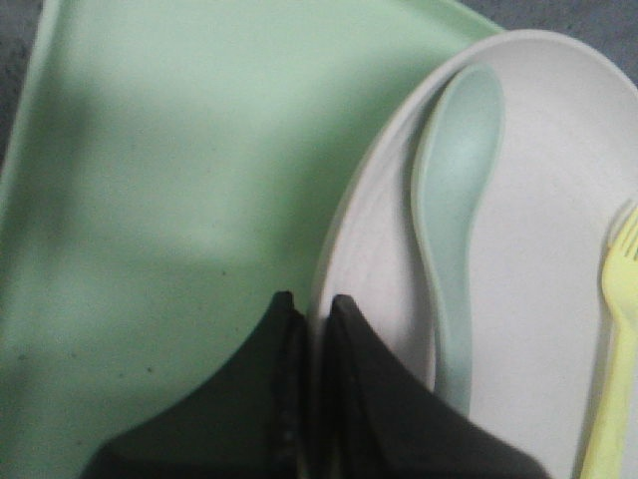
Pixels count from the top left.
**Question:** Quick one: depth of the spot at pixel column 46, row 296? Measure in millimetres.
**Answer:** 121 millimetres

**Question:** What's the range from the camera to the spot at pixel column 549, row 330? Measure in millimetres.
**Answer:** 208 millimetres

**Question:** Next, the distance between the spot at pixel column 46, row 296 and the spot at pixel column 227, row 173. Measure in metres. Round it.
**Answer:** 0.06 metres

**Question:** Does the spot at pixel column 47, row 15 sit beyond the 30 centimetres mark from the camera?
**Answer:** no

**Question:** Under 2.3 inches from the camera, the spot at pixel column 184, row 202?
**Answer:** no

